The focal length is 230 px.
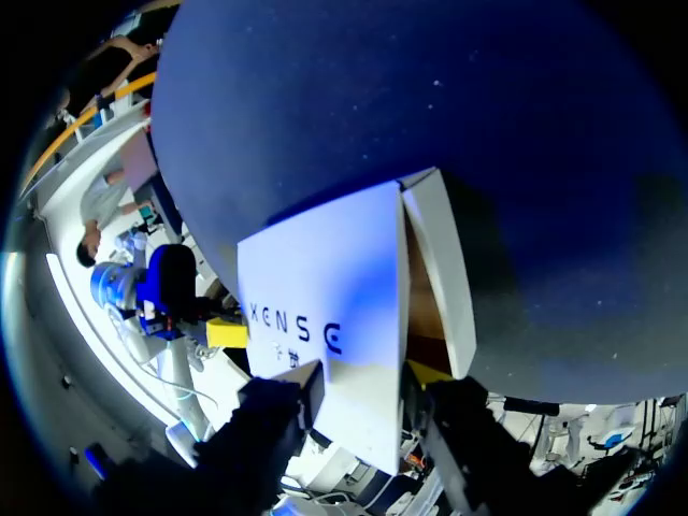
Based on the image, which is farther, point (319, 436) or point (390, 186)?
point (319, 436)

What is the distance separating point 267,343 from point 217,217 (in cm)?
26.8

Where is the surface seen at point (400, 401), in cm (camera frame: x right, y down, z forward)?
(2.1, 6.4, 10.0)

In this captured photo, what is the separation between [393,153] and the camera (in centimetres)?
10.6

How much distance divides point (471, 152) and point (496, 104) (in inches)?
1.09

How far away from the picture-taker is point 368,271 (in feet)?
0.318

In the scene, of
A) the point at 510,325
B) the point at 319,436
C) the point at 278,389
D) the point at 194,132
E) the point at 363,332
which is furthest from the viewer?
the point at 319,436

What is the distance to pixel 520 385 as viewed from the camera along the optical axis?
153 mm

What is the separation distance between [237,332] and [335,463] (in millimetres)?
4433

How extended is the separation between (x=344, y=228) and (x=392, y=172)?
0.045 meters

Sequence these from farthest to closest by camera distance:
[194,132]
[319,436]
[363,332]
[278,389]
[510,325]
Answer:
[319,436]
[194,132]
[510,325]
[363,332]
[278,389]

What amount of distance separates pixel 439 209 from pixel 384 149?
0.151ft

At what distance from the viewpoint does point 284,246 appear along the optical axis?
0.141 meters

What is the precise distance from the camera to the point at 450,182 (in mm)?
99

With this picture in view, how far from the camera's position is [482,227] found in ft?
0.340

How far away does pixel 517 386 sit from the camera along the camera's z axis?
0.515ft

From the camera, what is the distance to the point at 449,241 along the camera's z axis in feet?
0.336

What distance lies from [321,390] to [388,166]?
0.427 feet

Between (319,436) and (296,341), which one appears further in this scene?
(319,436)

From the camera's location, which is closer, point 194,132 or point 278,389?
point 278,389

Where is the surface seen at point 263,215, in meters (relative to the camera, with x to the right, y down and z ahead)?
(-0.104, -0.065, 0.223)

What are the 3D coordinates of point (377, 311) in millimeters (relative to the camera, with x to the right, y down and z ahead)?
(8, 15, 97)

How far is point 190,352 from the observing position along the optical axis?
1206 millimetres
